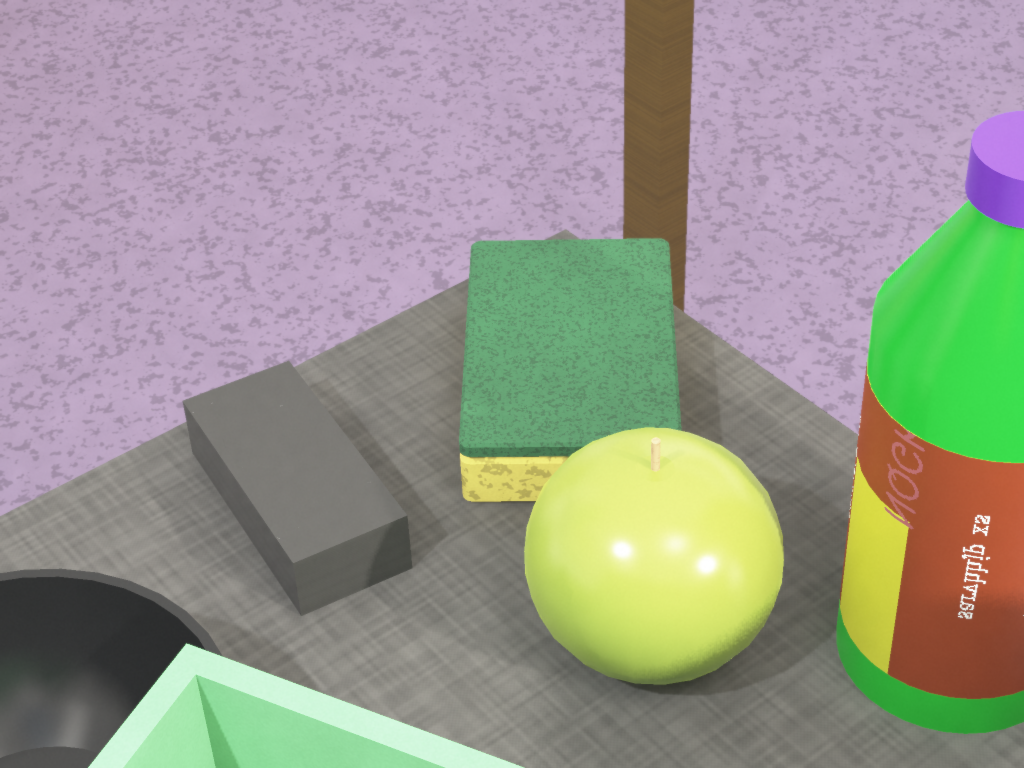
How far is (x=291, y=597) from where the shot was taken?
581mm

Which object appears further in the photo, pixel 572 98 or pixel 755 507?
pixel 572 98

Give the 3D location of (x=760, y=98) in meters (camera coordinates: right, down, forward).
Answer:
(0.286, -0.329, 2.225)

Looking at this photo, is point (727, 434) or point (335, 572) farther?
point (727, 434)

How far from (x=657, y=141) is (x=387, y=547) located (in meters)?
1.082

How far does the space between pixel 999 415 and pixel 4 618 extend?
273 millimetres

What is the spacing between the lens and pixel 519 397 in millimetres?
610

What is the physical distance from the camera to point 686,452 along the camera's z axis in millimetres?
530

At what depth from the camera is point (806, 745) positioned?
0.535 m

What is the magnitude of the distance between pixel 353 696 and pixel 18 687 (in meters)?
0.094

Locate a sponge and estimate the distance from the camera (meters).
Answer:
[561, 356], 0.625 meters

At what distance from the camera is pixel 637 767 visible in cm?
53.2

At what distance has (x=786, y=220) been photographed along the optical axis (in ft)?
6.711

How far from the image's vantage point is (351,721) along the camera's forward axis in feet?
1.293

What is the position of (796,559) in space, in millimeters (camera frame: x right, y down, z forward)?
(87, 54, 589)

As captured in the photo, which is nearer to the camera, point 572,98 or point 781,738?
point 781,738

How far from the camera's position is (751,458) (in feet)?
2.046

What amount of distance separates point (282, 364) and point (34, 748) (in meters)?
0.154
